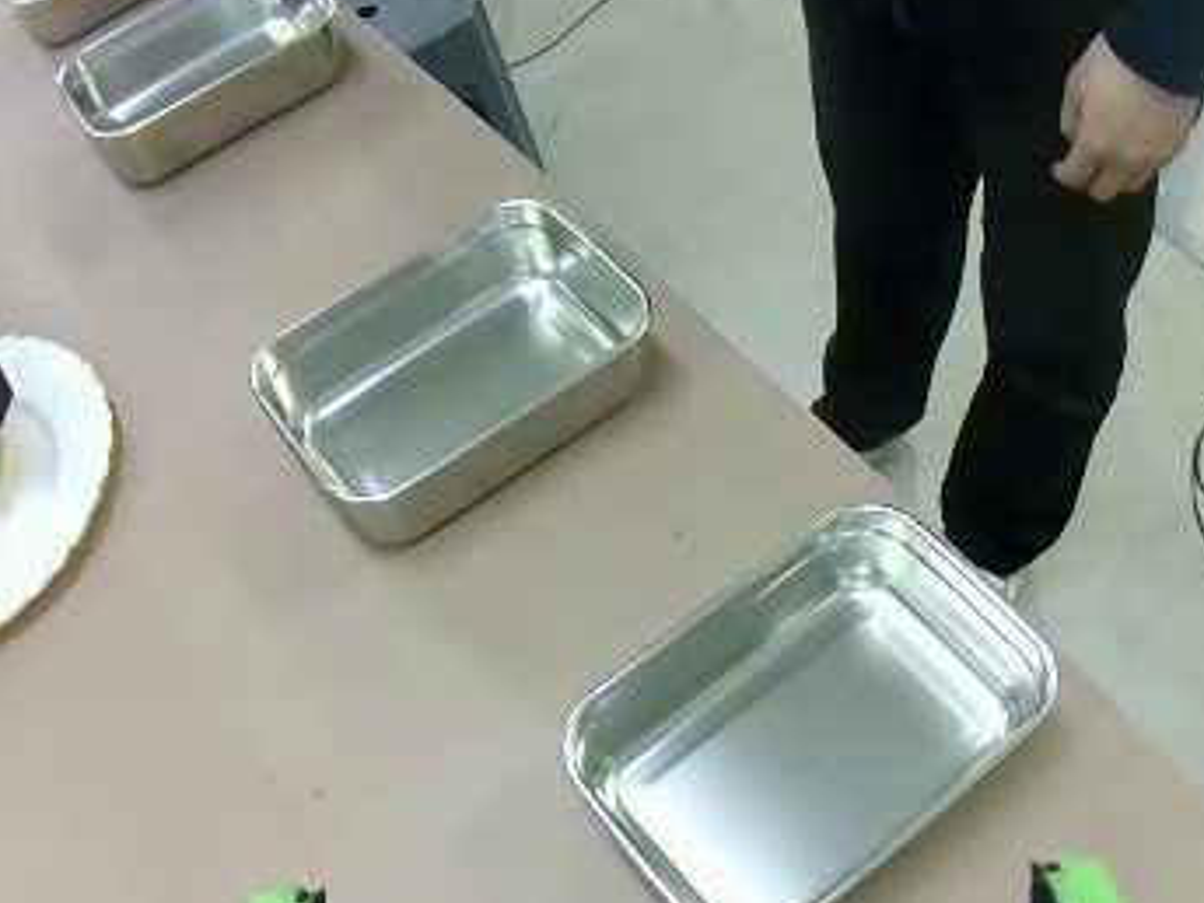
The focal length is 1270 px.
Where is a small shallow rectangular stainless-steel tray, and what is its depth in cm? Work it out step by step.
Pixel: (453, 372)
Edges: (310, 464), (610, 264)
Apparent size = √((610 − 310)² + (464 − 264)²) = 361 px
Physical size ≈ 18.7 cm
Distance from the camera = focal length × physical size / apparent size = 1270 × 18.7 / 361 = 65.8 cm
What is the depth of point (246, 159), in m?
0.788
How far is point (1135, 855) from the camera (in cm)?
50.4
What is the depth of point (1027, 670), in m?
0.509
